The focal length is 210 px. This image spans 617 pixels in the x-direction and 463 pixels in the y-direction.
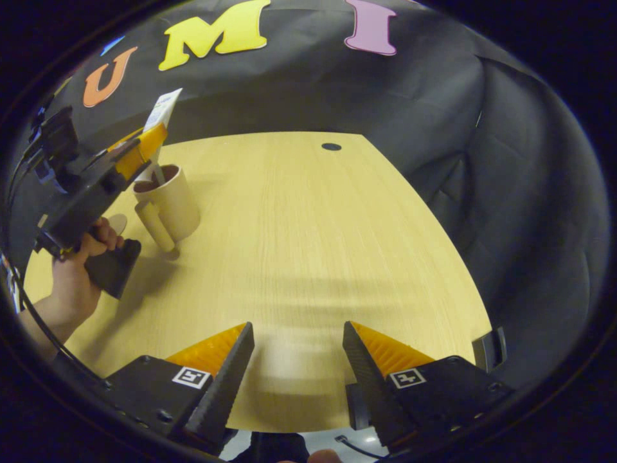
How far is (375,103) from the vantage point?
493mm

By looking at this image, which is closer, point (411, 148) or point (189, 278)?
point (189, 278)

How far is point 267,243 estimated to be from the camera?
0.894ft

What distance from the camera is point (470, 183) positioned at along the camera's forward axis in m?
0.518

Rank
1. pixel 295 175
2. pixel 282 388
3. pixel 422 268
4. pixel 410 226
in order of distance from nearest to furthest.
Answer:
pixel 282 388, pixel 422 268, pixel 410 226, pixel 295 175

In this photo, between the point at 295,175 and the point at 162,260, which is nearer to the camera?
the point at 162,260

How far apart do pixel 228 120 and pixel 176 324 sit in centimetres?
61.3

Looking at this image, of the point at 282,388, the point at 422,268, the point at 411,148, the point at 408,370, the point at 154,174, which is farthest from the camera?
the point at 411,148

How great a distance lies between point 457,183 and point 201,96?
2.926ft

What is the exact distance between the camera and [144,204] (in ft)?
0.595

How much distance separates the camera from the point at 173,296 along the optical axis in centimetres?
20.1

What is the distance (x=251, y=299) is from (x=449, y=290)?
0.870 ft

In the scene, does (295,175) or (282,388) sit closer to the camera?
(282,388)

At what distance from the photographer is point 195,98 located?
0.416 metres

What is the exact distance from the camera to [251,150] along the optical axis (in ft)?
1.558

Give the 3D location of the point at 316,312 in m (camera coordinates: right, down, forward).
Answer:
(0.009, 0.099, 0.209)

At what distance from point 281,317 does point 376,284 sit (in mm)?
123

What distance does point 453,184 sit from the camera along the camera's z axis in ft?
1.942

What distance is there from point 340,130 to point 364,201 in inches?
15.28

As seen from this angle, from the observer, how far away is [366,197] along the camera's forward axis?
0.363 m

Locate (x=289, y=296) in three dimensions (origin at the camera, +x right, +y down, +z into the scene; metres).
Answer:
(-0.021, 0.082, 0.220)

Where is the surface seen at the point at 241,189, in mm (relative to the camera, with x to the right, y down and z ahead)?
(-120, -88, 355)

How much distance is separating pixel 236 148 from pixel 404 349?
22.28 inches
